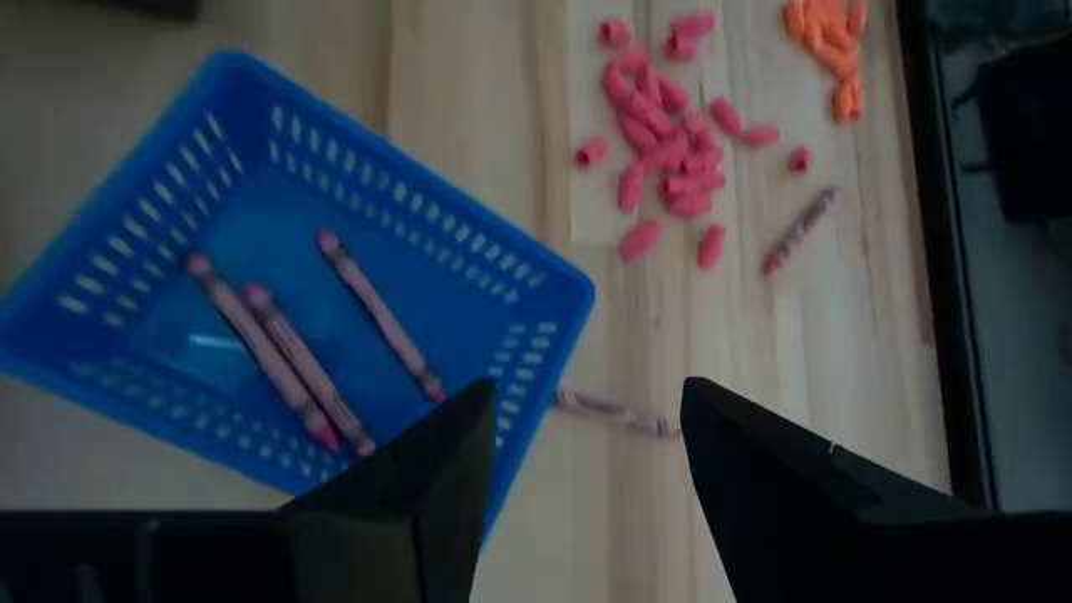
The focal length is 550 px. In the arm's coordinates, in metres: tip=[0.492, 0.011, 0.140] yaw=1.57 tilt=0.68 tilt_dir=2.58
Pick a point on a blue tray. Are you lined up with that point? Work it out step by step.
Blue tray: pixel (255, 168)
Going straight down, the gripper lands at: (437, 408)
Offset right in the image ≈ -0.080 m
Offset up in the image ≈ 0.093 m
Image right, in the arm's axes = (cos(yaw), sin(yaw)) = (cos(1.57), sin(1.57)) = (0.001, 1.000)
Image up, in the arm's axes = (-sin(yaw), cos(yaw)) = (-1.000, 0.001)
Move = offset right * image right + offset up * image up = -0.080 * (0.001, 1.000) + 0.093 * (-1.000, 0.001) = (-0.093, -0.080) m
Target = tip + move = (0.492, 0.011) + (-0.093, -0.080) = (0.399, -0.069) m
Length of the move = sqrt((-0.093)^2 + (-0.080)^2) = 0.123 m
Lined up (within 0.02 m)? 0.123 >= 0.02, so no
